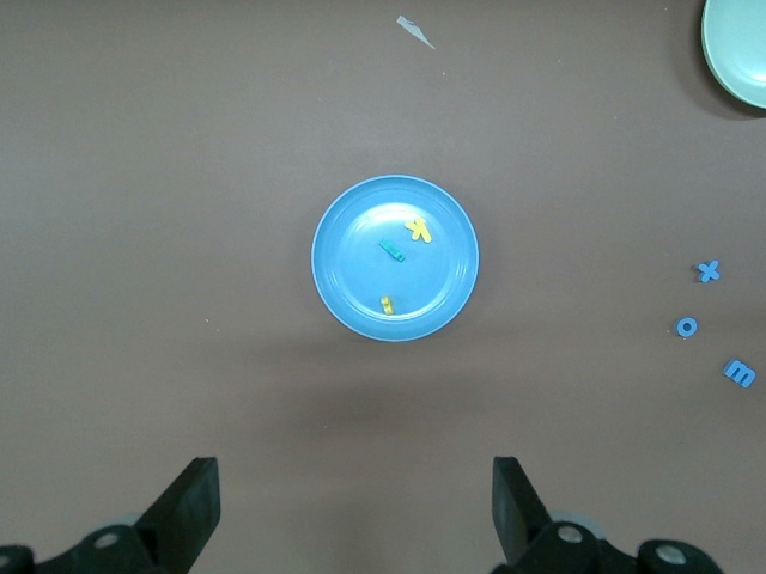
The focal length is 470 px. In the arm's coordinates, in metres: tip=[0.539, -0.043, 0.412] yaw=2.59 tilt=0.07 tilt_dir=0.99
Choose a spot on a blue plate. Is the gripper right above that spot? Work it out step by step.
Blue plate: at (354, 257)
Spot straight below the gripper: (379, 289)
Gap right in the image: about -0.029 m
Gap up in the image: about 0.040 m
Image right, in the arm's axes = (cos(yaw), sin(yaw)) = (cos(2.59), sin(2.59)) = (-0.852, 0.524)
Image up, in the arm's axes = (-sin(yaw), cos(yaw)) = (-0.524, -0.852)
Move = gap right * image right + gap up * image up = -0.029 * (-0.852, 0.524) + 0.040 * (-0.524, -0.852) = (0.004, -0.049) m
Target = tip + move = (0.539, -0.043) + (0.004, -0.049) = (0.543, -0.092) m
Length of the move = sqrt(0.004^2 + (-0.049)^2) = 0.049 m
Lined up (within 0.02 m)? 0.049 >= 0.02, so no
